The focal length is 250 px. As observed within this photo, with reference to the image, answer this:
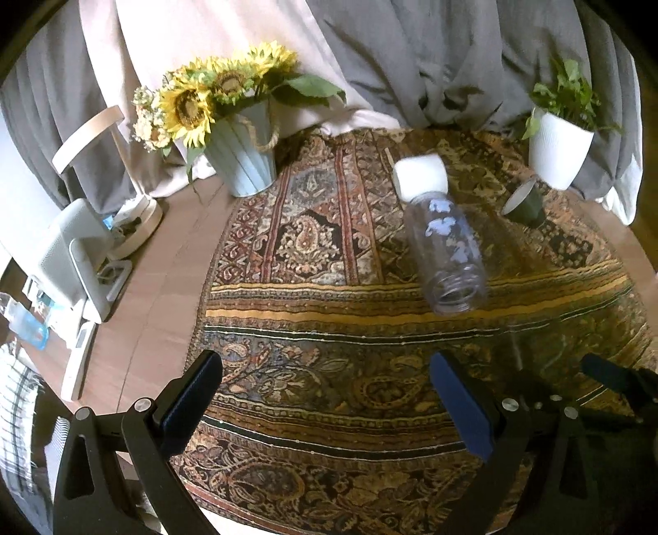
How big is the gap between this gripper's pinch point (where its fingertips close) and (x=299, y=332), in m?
0.121

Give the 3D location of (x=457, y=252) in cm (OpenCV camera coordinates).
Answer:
(11.2, -2.3, 19.5)

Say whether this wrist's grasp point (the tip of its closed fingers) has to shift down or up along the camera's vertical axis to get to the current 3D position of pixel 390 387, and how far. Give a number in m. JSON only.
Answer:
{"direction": "down", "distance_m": 0.058}

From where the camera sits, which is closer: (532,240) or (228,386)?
(228,386)

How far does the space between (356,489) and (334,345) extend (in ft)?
0.443

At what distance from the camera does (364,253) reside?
0.296 meters

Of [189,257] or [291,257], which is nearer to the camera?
[291,257]

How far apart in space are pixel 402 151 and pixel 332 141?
6.17 inches

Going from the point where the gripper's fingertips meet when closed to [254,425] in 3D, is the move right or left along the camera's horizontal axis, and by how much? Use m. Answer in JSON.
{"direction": "left", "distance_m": 0.065}

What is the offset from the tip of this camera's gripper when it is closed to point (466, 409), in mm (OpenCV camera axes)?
(50, 11, -60)

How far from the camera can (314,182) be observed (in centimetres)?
41.7

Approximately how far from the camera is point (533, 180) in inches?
9.50

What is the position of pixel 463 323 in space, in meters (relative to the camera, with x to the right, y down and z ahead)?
(0.134, 0.043, 0.219)

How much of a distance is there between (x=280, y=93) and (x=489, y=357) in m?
0.524

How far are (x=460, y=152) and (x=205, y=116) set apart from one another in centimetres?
47.0

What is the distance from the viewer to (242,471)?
0.166m

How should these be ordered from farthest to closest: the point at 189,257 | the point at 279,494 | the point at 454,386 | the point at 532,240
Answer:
the point at 189,257
the point at 532,240
the point at 279,494
the point at 454,386

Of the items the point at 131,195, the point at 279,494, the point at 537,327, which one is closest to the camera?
the point at 279,494

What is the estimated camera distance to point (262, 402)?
8.17 inches

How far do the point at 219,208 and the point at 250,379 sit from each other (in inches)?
13.04

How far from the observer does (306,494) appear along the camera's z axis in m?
0.150

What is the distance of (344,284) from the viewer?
0.274 meters

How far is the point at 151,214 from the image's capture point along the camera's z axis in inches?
17.11

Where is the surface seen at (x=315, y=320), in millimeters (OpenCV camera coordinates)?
(-11, 42, 252)

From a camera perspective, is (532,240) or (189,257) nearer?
(532,240)

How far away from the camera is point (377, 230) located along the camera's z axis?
0.316 metres

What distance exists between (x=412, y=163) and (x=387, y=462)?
0.337m
